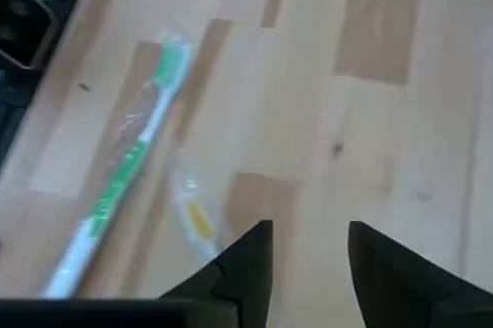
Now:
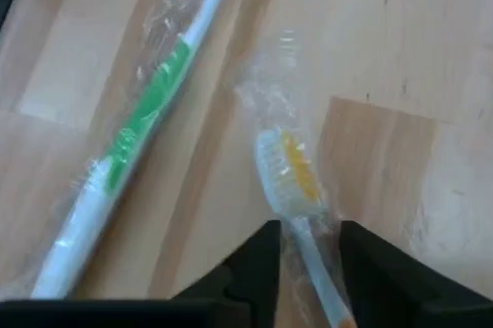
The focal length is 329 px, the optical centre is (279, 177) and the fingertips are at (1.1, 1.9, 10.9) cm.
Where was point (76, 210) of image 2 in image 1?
[71, 251]
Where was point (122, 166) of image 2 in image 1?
[102, 221]
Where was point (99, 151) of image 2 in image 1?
[85, 212]
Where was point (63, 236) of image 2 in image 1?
[62, 269]
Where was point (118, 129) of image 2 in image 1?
[98, 198]
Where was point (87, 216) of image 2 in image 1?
[79, 255]
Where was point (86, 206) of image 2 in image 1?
[78, 248]
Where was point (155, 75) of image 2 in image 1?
[122, 162]
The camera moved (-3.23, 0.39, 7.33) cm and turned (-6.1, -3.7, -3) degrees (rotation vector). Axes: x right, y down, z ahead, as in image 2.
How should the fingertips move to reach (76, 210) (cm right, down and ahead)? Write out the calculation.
In image 1: (71, 251)
Lens distortion: small, but there's too little parallax to triangulate reliably
Depth by eye: about 11.4 cm
Right of the camera = (x - centre x) * depth / focal length = (76 - 279) * 11.4 / 329 = -7.0 cm
Down from the camera = (y - centre y) * depth / focal length = (210 - 177) * 11.4 / 329 = 1.1 cm
From the fingertips = (right, down, depth) - fingertips = (-7.0, 1.1, 11.4) - (1.1, 1.9, 10.9) = (-8.1, -0.8, 0.5) cm
Is that point where the fingertips would close? no
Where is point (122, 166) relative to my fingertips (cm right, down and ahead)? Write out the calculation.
In image 1: (102, 221)
Lens distortion: small, but there's too little parallax to triangulate reliably
Depth by eye: about 11.5 cm
Right of the camera = (x - centre x) * depth / focal length = (122 - 279) * 11.5 / 329 = -5.5 cm
Down from the camera = (y - centre y) * depth / focal length = (166 - 177) * 11.5 / 329 = -0.4 cm
From the fingertips = (right, down, depth) - fingertips = (-5.5, -0.4, 11.5) - (1.1, 1.9, 10.9) = (-6.6, -2.3, 0.6) cm
Is that point where the fingertips would close? no
